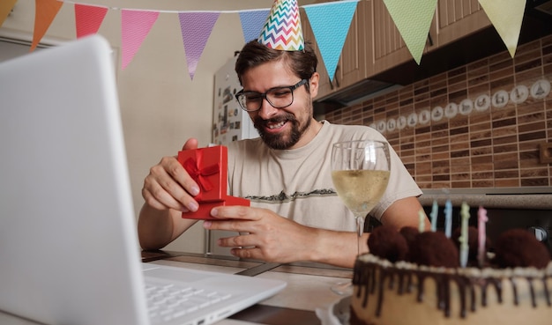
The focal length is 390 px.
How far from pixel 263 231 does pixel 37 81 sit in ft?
1.85

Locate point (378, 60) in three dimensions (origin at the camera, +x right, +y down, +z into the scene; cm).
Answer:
(62, -62, 236)

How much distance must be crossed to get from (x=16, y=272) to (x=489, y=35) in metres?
1.99

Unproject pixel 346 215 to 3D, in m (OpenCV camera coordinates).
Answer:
(0.24, 0.18, 1.34)

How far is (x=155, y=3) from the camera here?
3301 mm

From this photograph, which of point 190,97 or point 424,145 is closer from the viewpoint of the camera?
point 424,145

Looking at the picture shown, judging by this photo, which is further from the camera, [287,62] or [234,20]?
[234,20]

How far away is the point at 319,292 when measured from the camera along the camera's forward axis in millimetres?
599

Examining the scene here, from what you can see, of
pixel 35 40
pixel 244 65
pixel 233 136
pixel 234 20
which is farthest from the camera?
pixel 234 20

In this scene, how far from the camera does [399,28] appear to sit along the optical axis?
128 centimetres

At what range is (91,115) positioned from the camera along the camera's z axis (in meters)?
0.27

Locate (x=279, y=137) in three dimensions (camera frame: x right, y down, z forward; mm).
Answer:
(14, -89, 1410)

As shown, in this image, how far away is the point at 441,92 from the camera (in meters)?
2.26

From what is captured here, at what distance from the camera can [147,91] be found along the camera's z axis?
3.26 meters

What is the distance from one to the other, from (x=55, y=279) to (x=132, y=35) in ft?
5.19

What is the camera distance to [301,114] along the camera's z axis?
4.67 ft

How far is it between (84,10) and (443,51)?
1.73 meters

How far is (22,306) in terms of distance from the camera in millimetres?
421

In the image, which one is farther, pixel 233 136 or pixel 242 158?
pixel 233 136

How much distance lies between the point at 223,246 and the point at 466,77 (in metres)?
1.83

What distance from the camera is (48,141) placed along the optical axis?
31 cm

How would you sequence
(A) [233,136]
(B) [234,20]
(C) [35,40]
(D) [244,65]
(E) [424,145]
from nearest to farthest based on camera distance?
1. (D) [244,65]
2. (C) [35,40]
3. (E) [424,145]
4. (A) [233,136]
5. (B) [234,20]

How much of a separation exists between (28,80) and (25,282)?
0.67 feet
